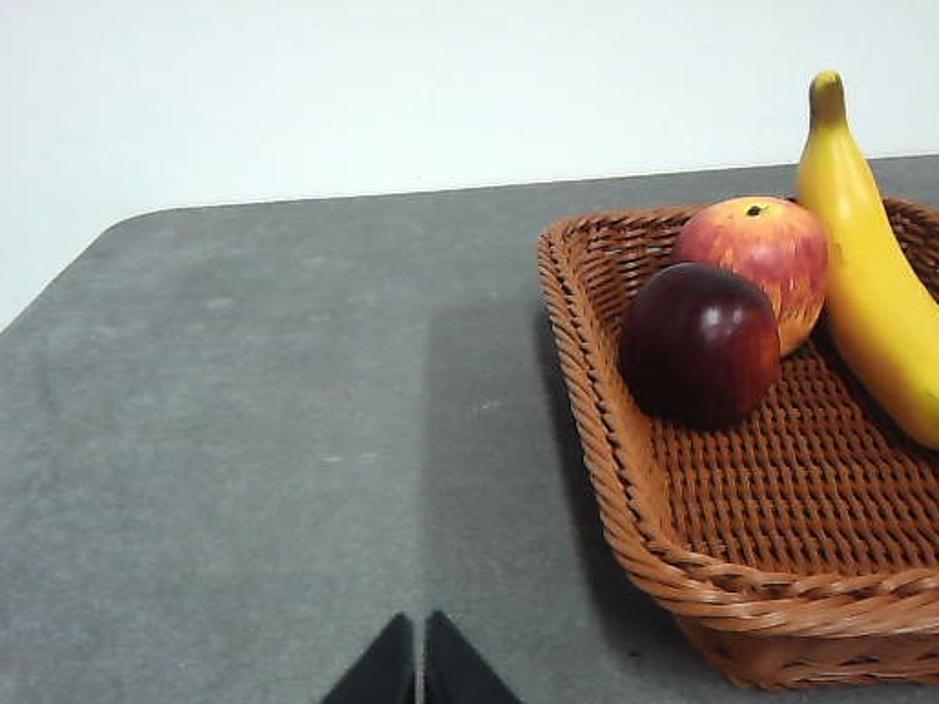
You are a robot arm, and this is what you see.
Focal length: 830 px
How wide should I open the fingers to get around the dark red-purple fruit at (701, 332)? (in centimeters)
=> Approximately 6.2cm
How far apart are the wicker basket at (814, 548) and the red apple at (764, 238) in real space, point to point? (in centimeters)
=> Approximately 14.6cm
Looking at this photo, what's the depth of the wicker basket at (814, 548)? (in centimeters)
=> Approximately 28.1cm
